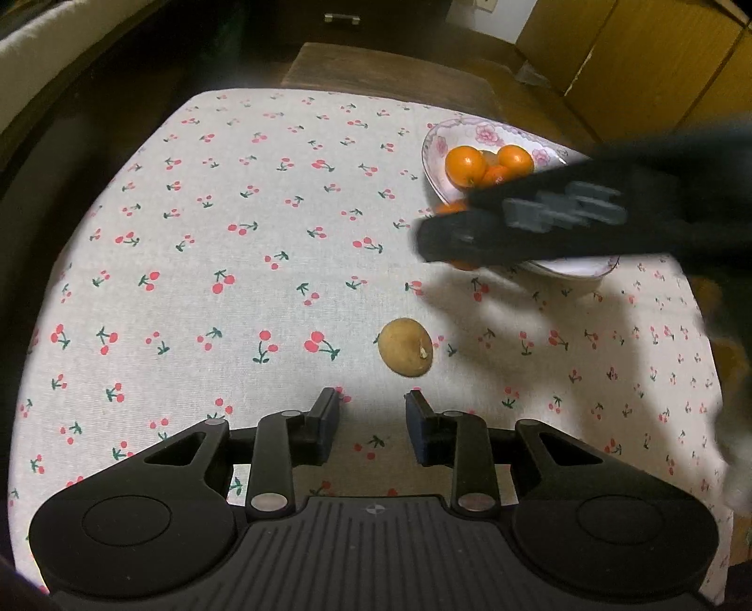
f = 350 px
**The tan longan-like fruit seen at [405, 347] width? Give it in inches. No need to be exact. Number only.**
1

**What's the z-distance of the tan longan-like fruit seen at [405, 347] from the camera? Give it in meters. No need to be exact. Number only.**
0.17

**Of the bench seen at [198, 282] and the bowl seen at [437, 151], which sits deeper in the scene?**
bowl

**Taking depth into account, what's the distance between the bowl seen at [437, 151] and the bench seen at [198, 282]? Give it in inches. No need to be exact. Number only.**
8

